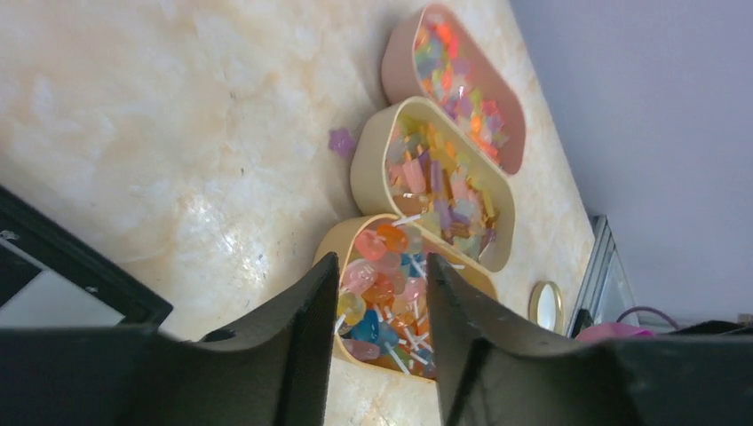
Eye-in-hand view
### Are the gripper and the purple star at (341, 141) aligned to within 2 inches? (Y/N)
N.

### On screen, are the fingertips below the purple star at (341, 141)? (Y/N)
Y.

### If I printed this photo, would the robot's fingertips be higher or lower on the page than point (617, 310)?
Higher.

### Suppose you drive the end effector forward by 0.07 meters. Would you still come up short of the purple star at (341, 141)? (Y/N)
Y.

